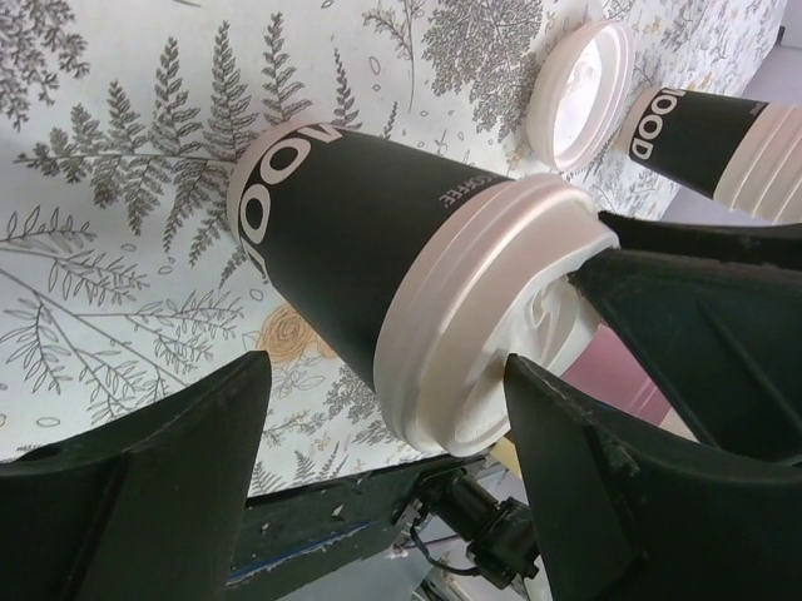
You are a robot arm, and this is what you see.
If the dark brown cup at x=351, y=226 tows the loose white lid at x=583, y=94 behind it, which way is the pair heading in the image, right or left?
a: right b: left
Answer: b
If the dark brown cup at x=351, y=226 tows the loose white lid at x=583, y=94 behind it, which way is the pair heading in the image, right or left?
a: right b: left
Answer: b
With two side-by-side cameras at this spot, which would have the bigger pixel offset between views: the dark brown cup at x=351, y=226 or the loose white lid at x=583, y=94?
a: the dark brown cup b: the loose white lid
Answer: a
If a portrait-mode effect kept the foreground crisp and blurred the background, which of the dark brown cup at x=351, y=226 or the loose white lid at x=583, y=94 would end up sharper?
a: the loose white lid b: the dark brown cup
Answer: b
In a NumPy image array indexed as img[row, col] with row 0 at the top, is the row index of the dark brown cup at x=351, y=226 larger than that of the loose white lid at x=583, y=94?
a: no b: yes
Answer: b
